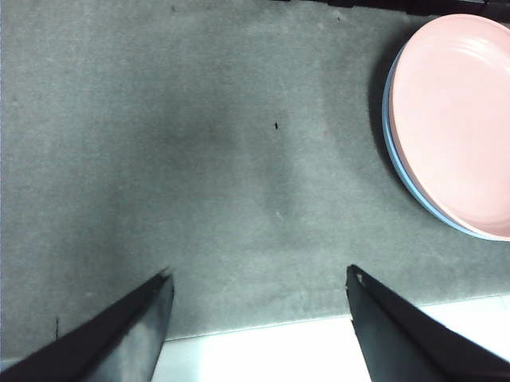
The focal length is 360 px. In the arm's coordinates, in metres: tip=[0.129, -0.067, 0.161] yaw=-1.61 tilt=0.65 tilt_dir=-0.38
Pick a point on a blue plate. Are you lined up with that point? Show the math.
Blue plate: at (394, 155)
Spot straight below the gripper: (213, 281)
Offset right in the image ≈ 0.137 m
Offset up in the image ≈ 0.096 m
Image right, in the arm's axes = (cos(yaw), sin(yaw)) = (cos(-1.61), sin(-1.61)) = (-0.039, -0.999)
Image up, in the arm's axes = (-sin(yaw), cos(yaw)) = (0.999, -0.039)
Move = offset right × image right + offset up × image up = 0.137 × (-0.039, -0.999) + 0.096 × (0.999, -0.039) = (0.091, -0.141) m
New position = tip + move = (0.129, -0.067) + (0.091, -0.141) = (0.220, -0.208) m
Length of the move = √(0.091² + (-0.141)²) = 0.168 m
Lined up (within 0.02 m)? 0.168 ≥ 0.02, so no
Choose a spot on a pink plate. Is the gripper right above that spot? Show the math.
Pink plate: at (450, 87)
Spot straight below the gripper: (213, 281)
Offset right in the image ≈ 0.210 m
Offset up in the image ≈ 0.173 m
Image right, in the arm's axes = (cos(yaw), sin(yaw)) = (cos(-1.61), sin(-1.61)) = (-0.039, -0.999)
Image up, in the arm's axes = (-sin(yaw), cos(yaw)) = (0.999, -0.039)
Move = offset right × image right + offset up × image up = 0.210 × (-0.039, -0.999) + 0.173 × (0.999, -0.039) = (0.165, -0.217) m
New position = tip + move = (0.129, -0.067) + (0.165, -0.217) = (0.294, -0.284) m
Length of the move = √(0.165² + (-0.217)²) = 0.273 m
Lined up (within 0.02 m)? 0.273 ≥ 0.02, so no
